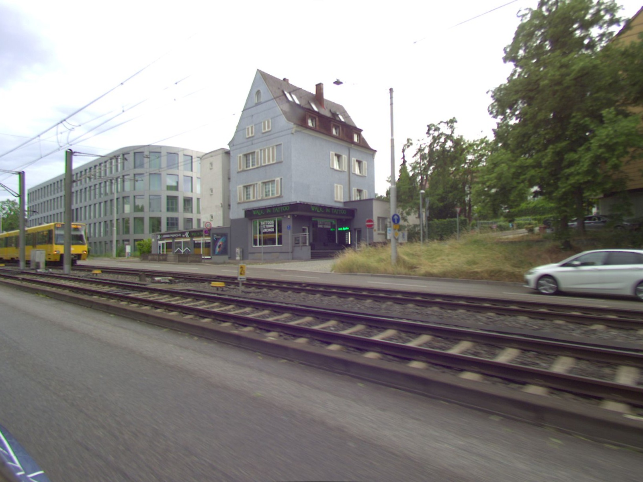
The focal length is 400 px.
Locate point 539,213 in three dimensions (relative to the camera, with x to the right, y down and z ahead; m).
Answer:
(31.04, -3.74, 57.22)

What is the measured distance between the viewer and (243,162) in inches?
1550

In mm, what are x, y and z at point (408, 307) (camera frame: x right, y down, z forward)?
(2101, 1547, 9663)

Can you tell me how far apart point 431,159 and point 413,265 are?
20541 millimetres

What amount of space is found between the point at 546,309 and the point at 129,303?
10311 millimetres

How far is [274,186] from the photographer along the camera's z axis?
36885 millimetres

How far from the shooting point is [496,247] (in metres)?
21.9

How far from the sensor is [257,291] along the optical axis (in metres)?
13.6

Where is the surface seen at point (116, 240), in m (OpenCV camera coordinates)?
(-29.72, -0.07, 58.00)

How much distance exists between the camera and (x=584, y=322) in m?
7.67

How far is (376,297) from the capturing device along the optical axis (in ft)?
36.1

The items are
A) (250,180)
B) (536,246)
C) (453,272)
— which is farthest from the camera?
(250,180)

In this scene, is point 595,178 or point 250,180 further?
point 250,180

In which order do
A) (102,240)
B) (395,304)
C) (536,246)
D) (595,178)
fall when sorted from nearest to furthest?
(395,304) < (595,178) < (536,246) < (102,240)

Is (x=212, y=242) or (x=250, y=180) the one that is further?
(x=212, y=242)

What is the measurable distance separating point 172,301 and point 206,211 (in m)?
40.0

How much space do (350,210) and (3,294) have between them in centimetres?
2946

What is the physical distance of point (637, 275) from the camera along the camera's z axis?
11.9 metres

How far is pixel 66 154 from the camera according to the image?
24.1 metres

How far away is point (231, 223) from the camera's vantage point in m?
47.9

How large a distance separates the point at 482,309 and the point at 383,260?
15.3 metres

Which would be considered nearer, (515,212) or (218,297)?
(218,297)

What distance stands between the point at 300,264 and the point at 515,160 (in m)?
16.1
